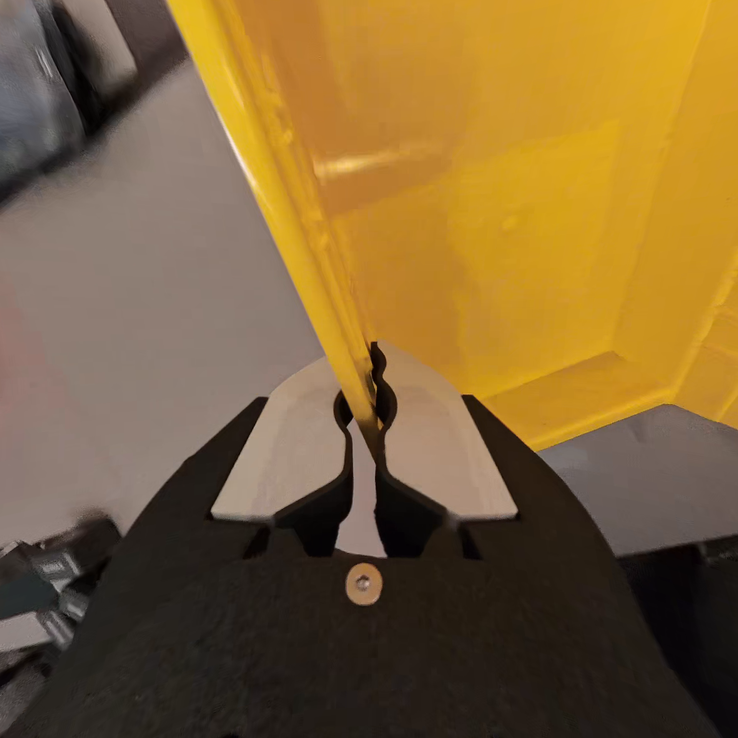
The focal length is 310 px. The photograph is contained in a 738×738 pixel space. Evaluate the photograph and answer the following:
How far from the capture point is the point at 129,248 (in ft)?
1.059

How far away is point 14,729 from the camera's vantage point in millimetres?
40

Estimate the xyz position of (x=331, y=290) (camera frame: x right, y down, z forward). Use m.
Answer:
(-0.010, -0.021, 0.083)

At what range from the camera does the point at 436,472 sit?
0.072 m

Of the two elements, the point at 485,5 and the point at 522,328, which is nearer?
the point at 485,5

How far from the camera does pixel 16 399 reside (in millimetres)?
418

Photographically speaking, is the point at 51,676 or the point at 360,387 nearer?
the point at 51,676

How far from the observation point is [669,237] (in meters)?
0.175

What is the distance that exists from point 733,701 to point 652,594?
8.1 centimetres

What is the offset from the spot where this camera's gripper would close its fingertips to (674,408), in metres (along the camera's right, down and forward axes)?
(0.260, 0.043, 0.119)

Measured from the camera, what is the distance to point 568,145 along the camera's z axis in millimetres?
149

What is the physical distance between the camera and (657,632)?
12.95 inches

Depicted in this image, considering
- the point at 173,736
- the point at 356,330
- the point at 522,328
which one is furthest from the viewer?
the point at 522,328

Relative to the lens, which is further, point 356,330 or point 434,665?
point 356,330

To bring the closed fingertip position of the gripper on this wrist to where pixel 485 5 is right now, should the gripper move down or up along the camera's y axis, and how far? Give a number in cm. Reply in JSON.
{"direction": "up", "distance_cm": 12.8}

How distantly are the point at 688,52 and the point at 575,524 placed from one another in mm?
215

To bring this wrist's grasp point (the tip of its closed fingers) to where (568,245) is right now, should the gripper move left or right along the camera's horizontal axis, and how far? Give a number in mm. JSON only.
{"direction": "right", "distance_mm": 116}

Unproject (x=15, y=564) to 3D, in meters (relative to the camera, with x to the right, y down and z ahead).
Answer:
(-0.575, 0.318, 0.503)

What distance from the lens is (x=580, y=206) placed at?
6.58 inches

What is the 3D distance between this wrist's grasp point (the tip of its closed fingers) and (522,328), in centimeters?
12.2

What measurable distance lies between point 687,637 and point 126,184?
72.5 cm

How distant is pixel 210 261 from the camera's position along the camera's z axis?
31.0 cm

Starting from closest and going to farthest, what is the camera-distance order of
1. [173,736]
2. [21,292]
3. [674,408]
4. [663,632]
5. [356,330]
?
[173,736] → [356,330] → [674,408] → [663,632] → [21,292]

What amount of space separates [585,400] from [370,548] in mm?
270

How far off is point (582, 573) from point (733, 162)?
0.669ft

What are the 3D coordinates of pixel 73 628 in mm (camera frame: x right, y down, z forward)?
(-411, 360, 430)

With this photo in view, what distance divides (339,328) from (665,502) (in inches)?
14.33
